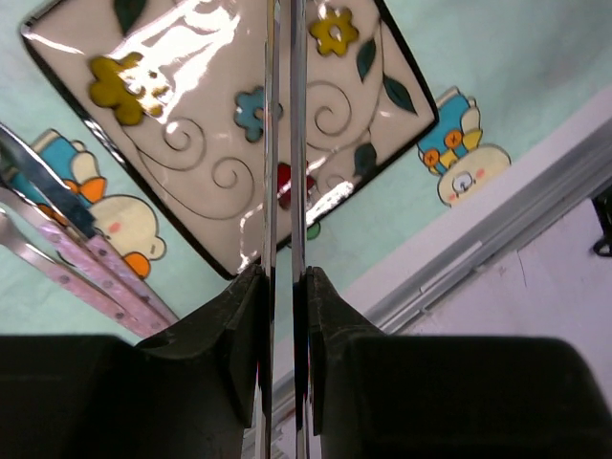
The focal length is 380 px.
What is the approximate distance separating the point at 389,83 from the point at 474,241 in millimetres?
165

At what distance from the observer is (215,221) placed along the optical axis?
27.5 cm

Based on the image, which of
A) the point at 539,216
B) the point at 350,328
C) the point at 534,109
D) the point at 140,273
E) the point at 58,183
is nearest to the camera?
the point at 350,328

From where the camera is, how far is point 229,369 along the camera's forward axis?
0.065 m

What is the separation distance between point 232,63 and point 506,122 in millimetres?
237

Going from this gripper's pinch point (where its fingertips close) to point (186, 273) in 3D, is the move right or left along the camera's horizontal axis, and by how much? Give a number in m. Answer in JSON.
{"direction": "left", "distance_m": 0.082}

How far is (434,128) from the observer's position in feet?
1.021

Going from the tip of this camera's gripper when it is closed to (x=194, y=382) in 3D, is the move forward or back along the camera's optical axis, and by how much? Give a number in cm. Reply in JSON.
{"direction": "back", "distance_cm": 10.2}

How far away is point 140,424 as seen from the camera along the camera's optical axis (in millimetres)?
39

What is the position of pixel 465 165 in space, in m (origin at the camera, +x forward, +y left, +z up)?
(0.326, -0.145, 0.059)

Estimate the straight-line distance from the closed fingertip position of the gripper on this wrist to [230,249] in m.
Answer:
0.138

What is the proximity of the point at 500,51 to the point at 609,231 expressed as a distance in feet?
0.698

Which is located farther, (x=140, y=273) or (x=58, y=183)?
(x=140, y=273)

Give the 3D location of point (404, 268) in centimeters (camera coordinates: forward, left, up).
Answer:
(33.5, -9.4, -3.1)

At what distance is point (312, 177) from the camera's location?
286mm

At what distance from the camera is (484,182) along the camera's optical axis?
33.3 cm

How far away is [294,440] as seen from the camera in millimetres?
347

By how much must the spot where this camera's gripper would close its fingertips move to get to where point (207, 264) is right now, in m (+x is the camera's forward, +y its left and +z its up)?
(0.144, 0.066, -0.008)

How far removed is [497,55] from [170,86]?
0.263 metres

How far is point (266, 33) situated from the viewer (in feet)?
0.849

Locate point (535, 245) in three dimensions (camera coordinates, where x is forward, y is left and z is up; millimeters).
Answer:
(358, -227, -12)

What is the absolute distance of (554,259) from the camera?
36.6cm

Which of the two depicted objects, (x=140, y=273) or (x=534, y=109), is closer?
(x=140, y=273)

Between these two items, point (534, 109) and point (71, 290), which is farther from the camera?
point (534, 109)

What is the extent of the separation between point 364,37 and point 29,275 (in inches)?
11.70

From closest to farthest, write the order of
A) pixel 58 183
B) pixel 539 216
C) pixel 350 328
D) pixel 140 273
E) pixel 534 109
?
pixel 350 328 → pixel 58 183 → pixel 140 273 → pixel 534 109 → pixel 539 216

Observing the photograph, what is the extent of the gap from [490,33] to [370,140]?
13.7 cm
